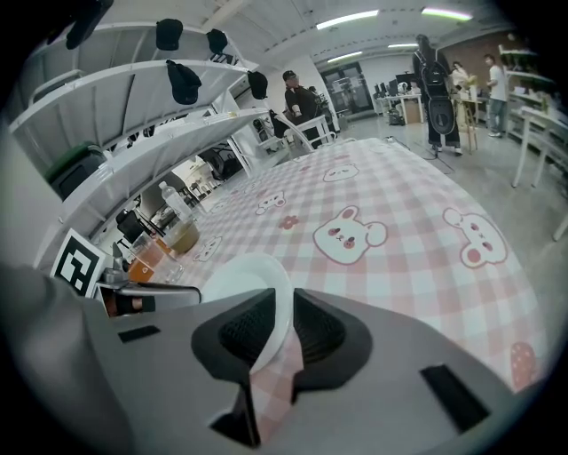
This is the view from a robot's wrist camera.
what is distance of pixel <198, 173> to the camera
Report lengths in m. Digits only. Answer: 2.850
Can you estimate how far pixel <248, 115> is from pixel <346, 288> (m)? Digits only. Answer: 1.109
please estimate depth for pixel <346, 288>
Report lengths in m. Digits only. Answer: 0.111
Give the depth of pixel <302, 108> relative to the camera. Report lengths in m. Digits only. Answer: 1.334
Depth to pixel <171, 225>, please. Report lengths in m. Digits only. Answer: 0.987
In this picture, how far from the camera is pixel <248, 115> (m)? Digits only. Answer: 0.776
